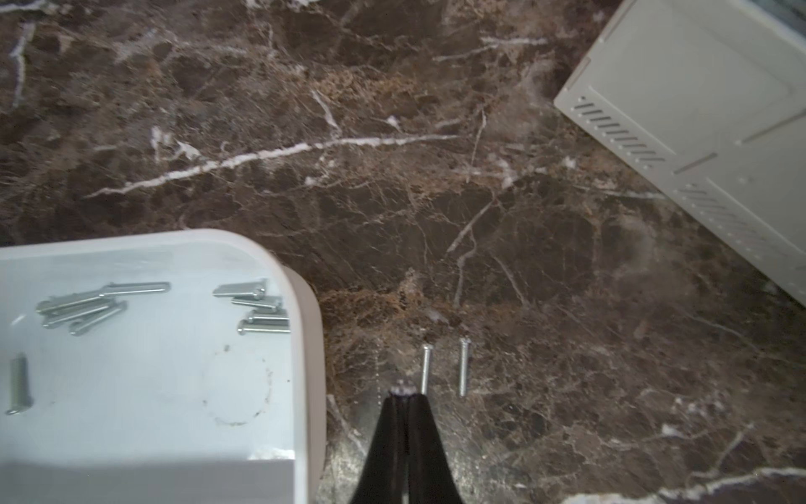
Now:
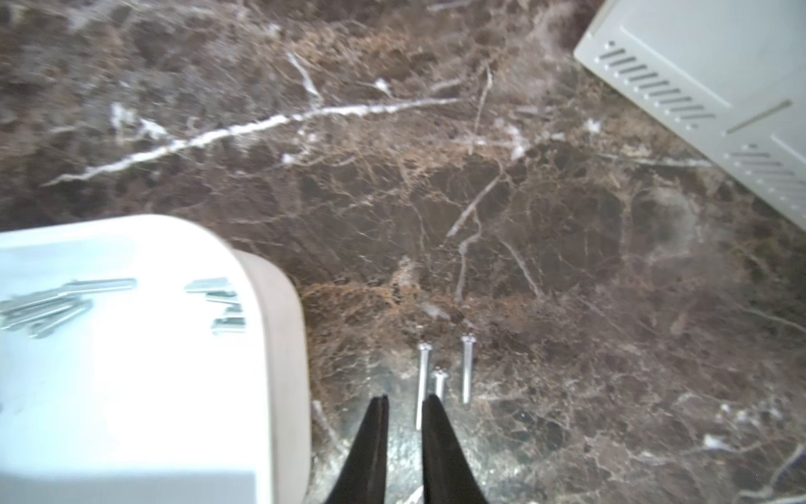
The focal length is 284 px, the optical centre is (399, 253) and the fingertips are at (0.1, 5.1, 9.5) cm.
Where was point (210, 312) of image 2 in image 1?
[236, 314]
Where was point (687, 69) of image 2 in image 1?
[641, 123]
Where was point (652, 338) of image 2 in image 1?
[618, 341]
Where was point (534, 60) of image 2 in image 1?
[521, 106]
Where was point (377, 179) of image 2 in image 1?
[387, 201]
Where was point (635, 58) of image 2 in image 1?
[602, 111]
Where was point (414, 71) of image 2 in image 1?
[421, 111]
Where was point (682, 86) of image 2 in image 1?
[638, 135]
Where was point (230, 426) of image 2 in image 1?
[253, 416]
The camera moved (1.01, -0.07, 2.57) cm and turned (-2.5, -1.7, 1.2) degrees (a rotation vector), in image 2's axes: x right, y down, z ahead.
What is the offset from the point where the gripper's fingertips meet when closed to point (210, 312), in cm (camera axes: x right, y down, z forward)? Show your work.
Same point in image 1: (236, 314)
Lens distortion: small
Without the rotation = (236, 314) rotated by (2.5, 1.7, -1.2) degrees = (249, 303)
Shift in x = 249 - 210 = 39 px
Pixels from centre = 249 - 399 = -150 px
Depth = (focal length * move right - pixels from centre * move ahead) / shift = (284 * 1.01 - (-150) * 2.57) / 39 = (286.84 - (-385.5)) / 39 = 672.34 / 39 = 17.2 cm
Right of the camera ≈ -11.4 cm
Down from the camera ≈ 3.4 cm
Offset = (right, down, depth) - fingertips = (-11.4, 3.4, 17.2) - (0.1, 5.1, 9.5) = (-11.5, -1.7, 7.7) cm
Between the fingers? no
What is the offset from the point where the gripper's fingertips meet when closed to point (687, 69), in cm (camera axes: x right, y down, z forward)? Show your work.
Same point in image 1: (641, 123)
Lens distortion: small
Without the rotation = (641, 123) rotated by (2.5, 1.7, -1.2) degrees = (658, 99)
Shift in y = 99 - 69 = 30 px
Pixels from centre = 99 - 253 = -154 px
Depth = (focal length * move down - pixels from centre * move ahead) / shift = (284 * (-0.07) - (-154) * 2.57) / 30 = (-19.88 - (-395.78)) / 30 = 375.9 / 30 = 12.5 cm
Right of the camera ≈ 12.8 cm
Down from the camera ≈ -7.6 cm
Offset = (right, down, depth) - fingertips = (12.8, -7.6, 12.5) - (0.1, 5.1, 9.5) = (12.7, -12.7, 3.0) cm
Between the fingers? no
